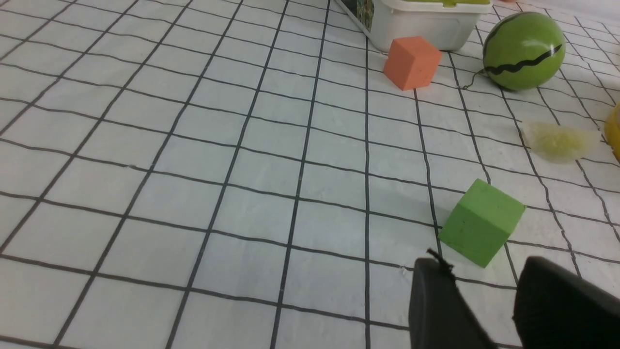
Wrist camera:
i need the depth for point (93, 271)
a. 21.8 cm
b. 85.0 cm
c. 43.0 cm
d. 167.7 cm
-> a
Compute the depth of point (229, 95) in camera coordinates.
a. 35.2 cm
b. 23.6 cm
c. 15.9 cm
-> a
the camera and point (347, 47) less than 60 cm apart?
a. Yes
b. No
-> a
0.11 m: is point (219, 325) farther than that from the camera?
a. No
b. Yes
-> b
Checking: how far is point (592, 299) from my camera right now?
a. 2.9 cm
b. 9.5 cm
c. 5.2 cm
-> b
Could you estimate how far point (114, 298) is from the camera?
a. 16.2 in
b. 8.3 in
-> b
